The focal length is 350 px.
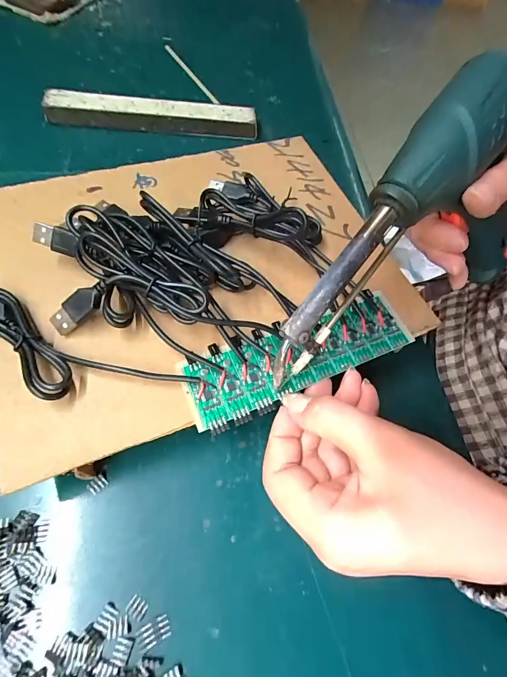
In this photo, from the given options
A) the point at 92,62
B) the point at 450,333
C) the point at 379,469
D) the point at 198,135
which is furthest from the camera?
the point at 92,62

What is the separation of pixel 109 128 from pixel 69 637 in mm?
392

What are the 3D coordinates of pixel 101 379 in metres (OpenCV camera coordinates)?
(-0.081, 0.022, 0.193)

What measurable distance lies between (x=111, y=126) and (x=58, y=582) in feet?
1.211

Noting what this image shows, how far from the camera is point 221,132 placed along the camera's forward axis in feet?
1.140

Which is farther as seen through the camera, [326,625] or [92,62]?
[92,62]

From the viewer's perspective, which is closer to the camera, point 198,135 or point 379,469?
point 379,469

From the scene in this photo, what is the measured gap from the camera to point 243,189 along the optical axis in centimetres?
25.6

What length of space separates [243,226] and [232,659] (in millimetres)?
231

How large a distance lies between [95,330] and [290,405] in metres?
0.121

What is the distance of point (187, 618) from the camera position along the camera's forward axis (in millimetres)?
174

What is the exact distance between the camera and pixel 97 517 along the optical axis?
0.192 metres

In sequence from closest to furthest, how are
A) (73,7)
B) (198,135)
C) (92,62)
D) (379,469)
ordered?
(379,469)
(198,135)
(92,62)
(73,7)

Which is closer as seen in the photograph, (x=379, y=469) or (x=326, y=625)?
(x=379, y=469)

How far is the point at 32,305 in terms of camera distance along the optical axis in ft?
0.692

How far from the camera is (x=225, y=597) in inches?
7.04

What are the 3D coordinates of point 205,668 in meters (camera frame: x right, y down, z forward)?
(-0.022, 0.155, 0.166)

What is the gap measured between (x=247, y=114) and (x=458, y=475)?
1.174 feet

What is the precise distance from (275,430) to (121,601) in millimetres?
112

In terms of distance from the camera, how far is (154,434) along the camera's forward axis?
0.593 ft

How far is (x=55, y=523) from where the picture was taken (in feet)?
0.628

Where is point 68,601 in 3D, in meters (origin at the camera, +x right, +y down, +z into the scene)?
(-0.089, 0.128, 0.176)

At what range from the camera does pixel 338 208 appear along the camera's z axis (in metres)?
0.267
